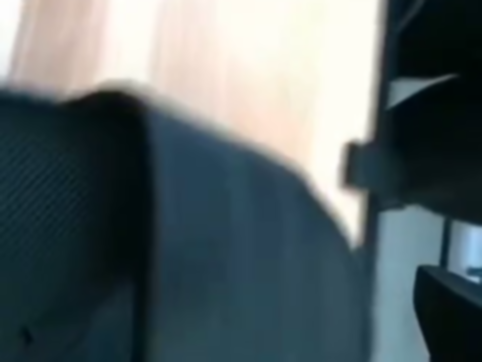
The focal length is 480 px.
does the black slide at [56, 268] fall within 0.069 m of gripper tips yes
